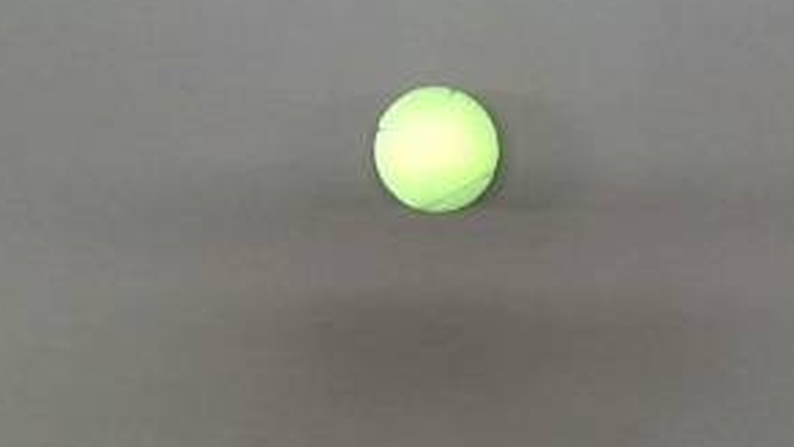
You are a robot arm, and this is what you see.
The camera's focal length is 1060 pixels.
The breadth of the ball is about 6.7 centimeters.
